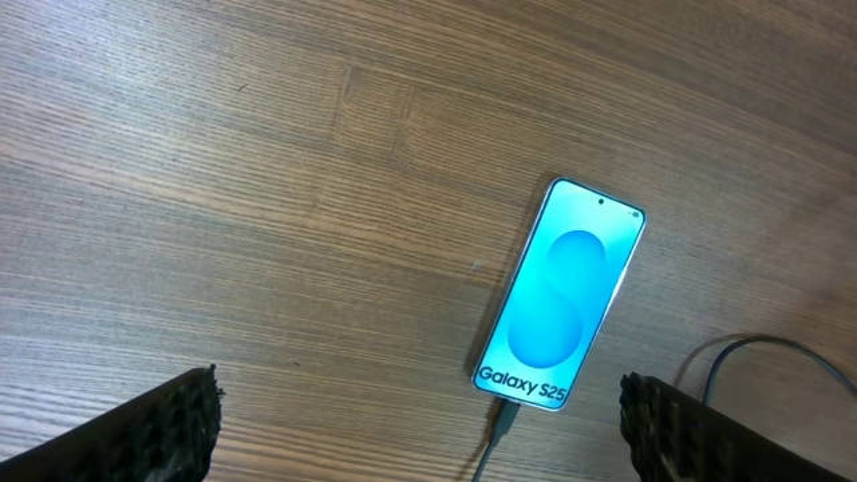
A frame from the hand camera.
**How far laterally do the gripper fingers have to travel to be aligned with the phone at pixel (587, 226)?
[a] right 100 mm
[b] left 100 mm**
[a]

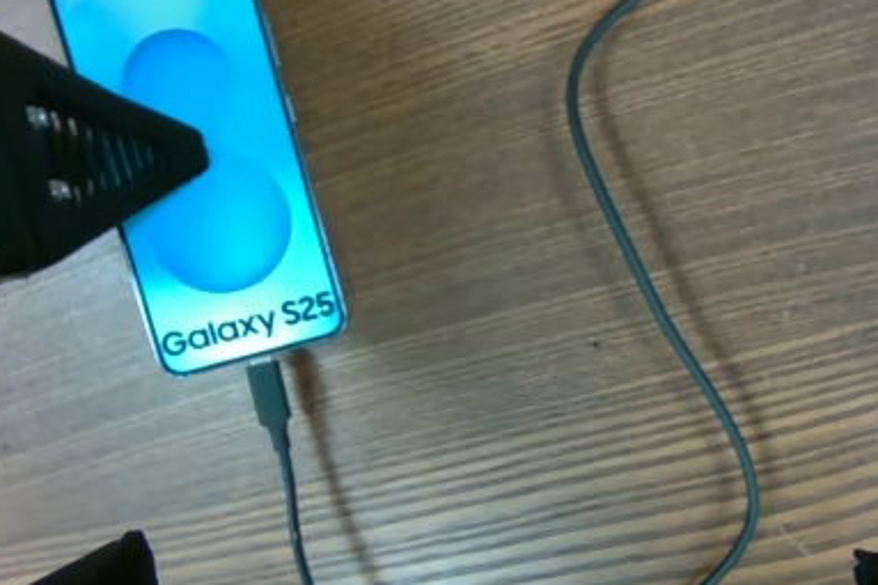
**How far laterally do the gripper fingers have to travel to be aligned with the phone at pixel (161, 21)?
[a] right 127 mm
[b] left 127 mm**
[b]

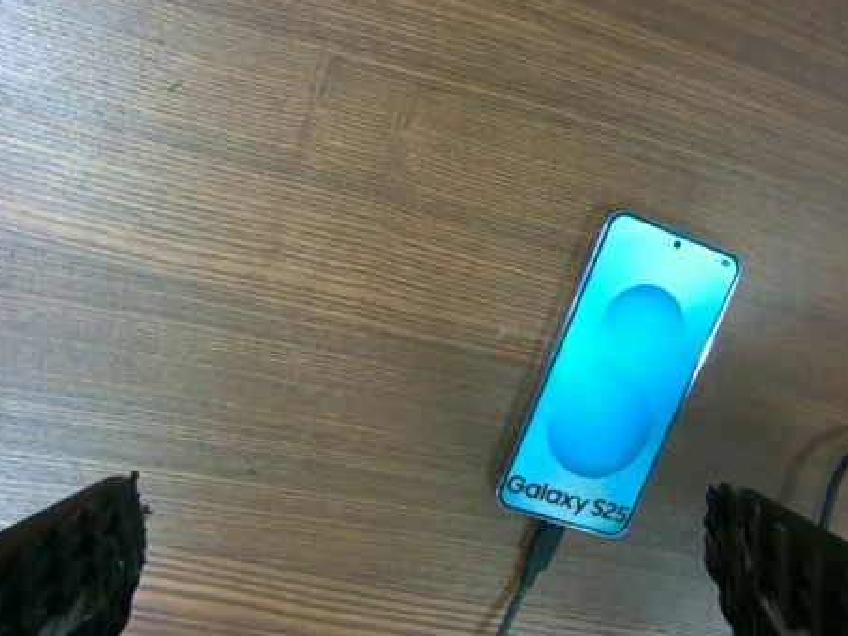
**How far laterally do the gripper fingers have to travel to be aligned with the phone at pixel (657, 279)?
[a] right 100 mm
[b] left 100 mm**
[a]

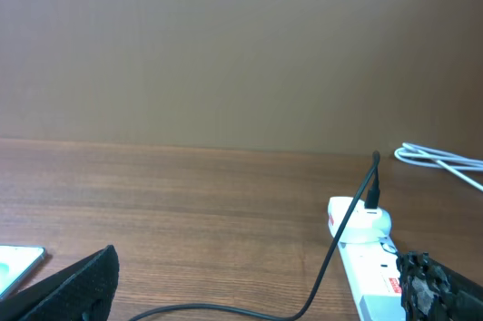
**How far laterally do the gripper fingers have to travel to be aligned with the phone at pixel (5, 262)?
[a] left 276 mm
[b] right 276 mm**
[a]

